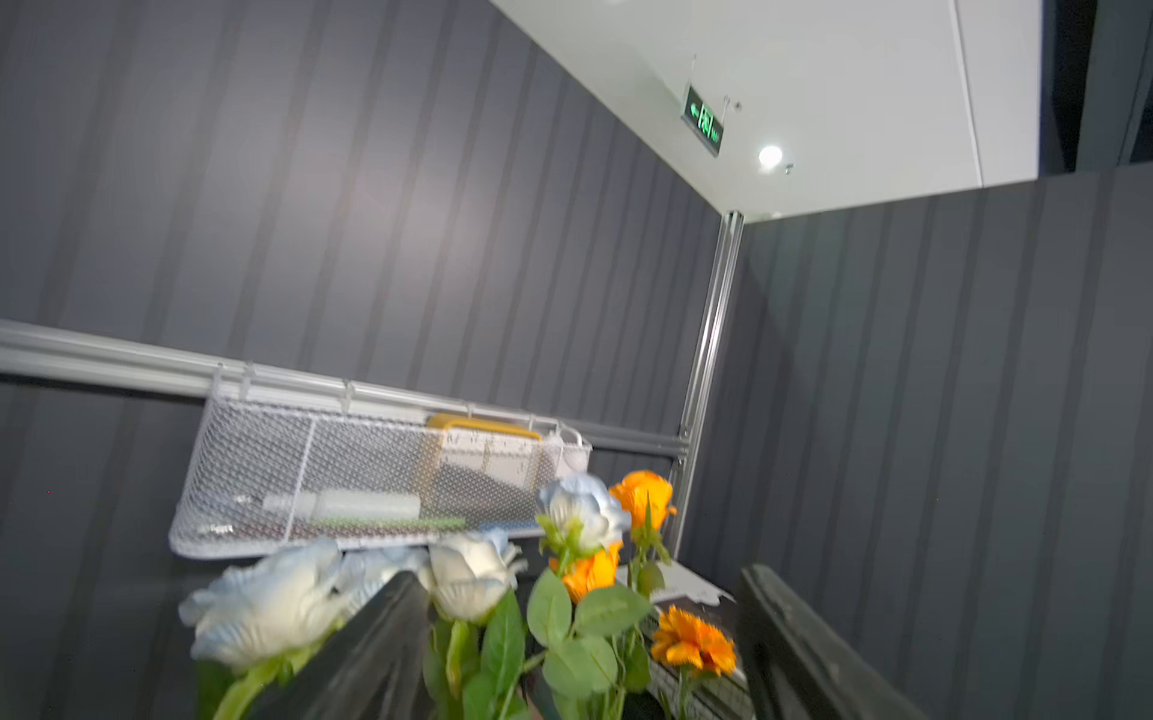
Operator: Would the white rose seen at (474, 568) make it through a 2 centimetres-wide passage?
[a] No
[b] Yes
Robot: [a]
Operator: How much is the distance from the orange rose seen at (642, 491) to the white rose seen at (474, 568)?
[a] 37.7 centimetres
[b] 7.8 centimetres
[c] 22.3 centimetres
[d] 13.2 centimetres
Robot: [c]
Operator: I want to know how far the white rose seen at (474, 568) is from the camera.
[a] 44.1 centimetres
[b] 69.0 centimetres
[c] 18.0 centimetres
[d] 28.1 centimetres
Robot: [d]
